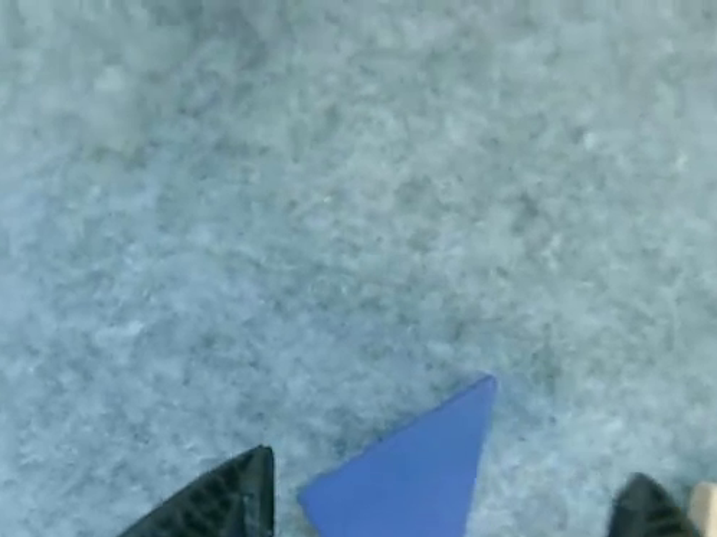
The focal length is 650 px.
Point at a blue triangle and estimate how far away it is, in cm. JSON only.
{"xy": [389, 511], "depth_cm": 13.5}
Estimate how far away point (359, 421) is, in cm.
14.2
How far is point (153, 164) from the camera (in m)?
0.153
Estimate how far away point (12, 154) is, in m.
0.158
